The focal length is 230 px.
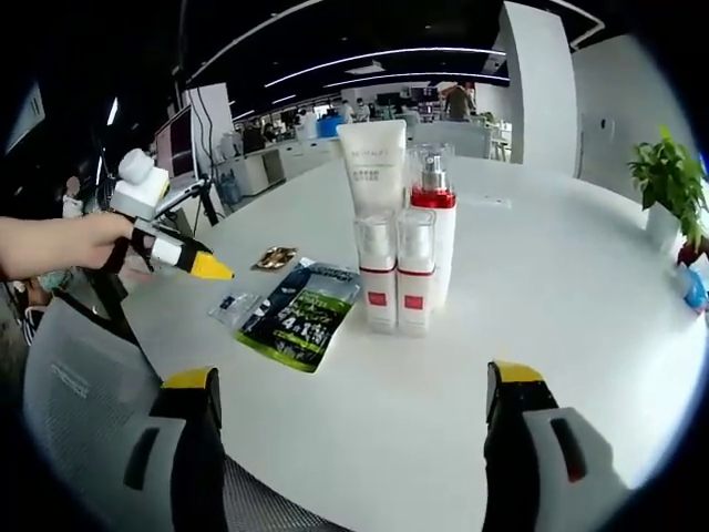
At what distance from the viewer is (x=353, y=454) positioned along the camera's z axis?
130 mm

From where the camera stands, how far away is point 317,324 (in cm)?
24.1

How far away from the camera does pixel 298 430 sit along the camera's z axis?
0.495 ft

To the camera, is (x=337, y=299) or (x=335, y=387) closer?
(x=335, y=387)

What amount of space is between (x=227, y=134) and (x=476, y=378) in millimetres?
4190

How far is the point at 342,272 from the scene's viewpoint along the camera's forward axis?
0.314 metres

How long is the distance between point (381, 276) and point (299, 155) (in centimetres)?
293.2

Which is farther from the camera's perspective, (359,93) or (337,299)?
(359,93)

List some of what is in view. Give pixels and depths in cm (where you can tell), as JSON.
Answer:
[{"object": "red-collared pump bottle", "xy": [437, 207], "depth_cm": 16.9}, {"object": "potted plant", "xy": [668, 177]}, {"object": "white table", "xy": [554, 289]}, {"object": "white tube", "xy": [372, 167], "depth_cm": 18.2}]

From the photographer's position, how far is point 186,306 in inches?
11.80

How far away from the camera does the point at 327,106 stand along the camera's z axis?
4.449 m

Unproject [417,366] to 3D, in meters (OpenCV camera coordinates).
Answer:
(0.057, 0.090, 0.188)

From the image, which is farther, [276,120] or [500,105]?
[276,120]

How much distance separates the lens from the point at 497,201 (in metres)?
0.451

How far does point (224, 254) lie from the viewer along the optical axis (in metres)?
0.420

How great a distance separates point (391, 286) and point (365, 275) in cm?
2.3

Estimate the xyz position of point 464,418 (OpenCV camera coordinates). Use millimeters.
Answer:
(88, 121, 138)

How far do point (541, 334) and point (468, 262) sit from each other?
0.476 feet
